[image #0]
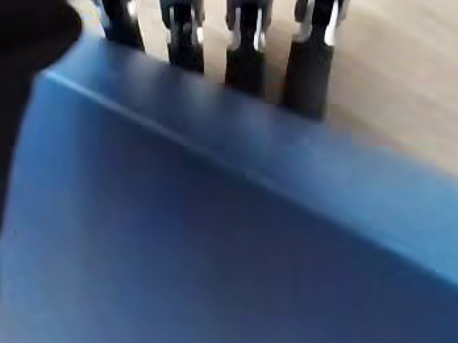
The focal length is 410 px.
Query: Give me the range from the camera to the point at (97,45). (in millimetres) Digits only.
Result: 134
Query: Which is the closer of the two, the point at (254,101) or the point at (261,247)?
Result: point at (261,247)
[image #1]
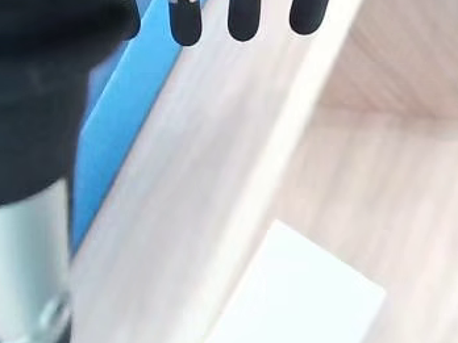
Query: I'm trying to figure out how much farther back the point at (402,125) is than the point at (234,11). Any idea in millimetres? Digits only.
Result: 315
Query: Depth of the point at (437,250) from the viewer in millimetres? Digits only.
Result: 412
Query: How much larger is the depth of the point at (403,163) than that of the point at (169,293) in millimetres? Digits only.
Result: 295
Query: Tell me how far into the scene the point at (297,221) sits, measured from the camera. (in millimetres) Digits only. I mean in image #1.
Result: 481
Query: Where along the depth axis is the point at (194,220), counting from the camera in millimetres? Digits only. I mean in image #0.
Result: 107
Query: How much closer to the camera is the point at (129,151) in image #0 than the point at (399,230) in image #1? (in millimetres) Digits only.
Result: 328
